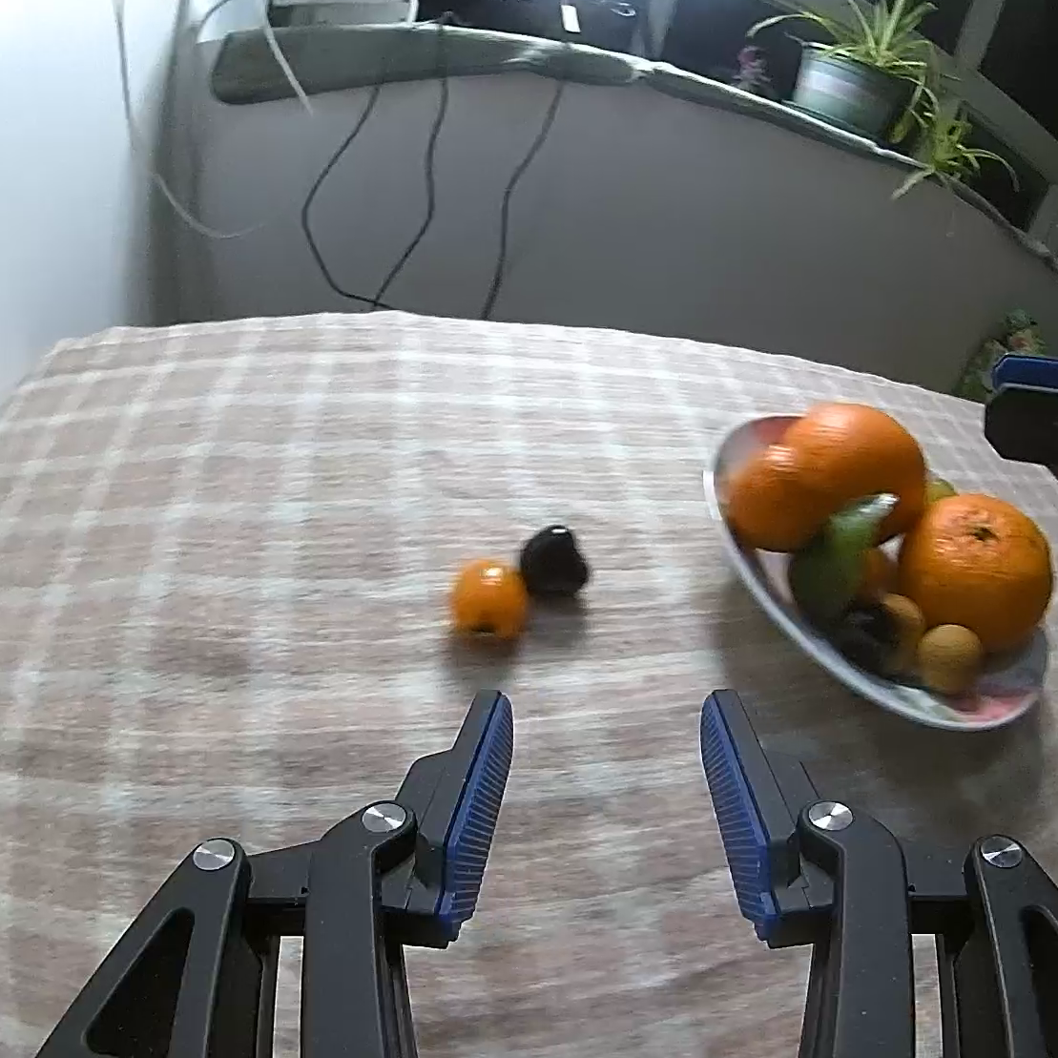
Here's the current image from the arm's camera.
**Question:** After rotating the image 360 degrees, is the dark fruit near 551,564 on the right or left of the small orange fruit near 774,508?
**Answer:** Left.

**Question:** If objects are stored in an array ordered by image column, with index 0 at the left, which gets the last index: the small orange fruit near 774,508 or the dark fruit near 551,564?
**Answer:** The small orange fruit.

